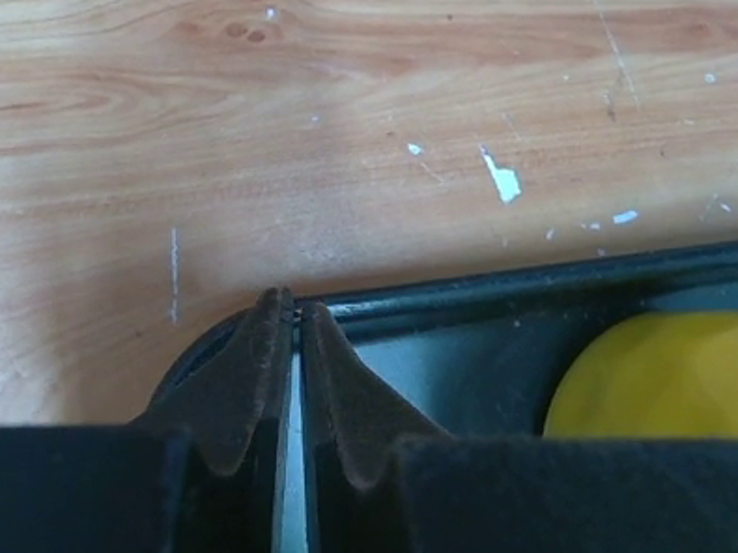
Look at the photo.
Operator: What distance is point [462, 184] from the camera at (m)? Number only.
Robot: 0.20
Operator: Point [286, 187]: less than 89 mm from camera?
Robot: No
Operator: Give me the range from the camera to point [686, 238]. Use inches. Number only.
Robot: 9
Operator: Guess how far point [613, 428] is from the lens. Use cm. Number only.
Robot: 18
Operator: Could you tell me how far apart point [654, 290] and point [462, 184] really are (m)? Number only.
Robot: 0.07
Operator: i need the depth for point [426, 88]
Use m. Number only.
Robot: 0.19
